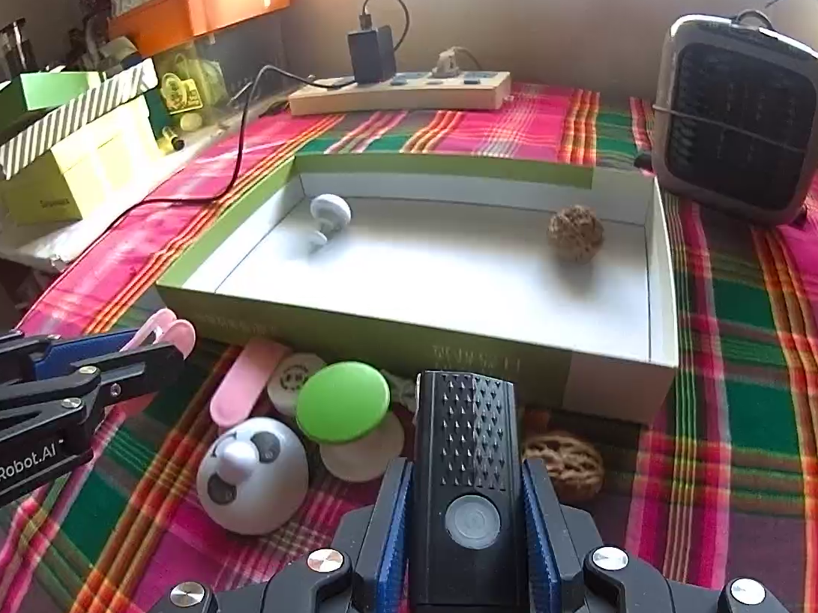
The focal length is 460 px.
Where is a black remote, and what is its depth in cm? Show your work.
Location: (465, 517)
Edge pixels: (410, 499), (521, 498)
Apparent size = √((521 - 410)² + (499 - 498)²) = 111 px
Physical size ≈ 2.6 cm
Depth = focal length · physical size / apparent size = 460 · 2.6 / 111 = 10.8 cm
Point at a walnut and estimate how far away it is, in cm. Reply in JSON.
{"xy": [574, 230], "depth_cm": 21.8}
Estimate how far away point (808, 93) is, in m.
0.181
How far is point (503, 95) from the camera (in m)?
0.429
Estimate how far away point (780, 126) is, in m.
0.205
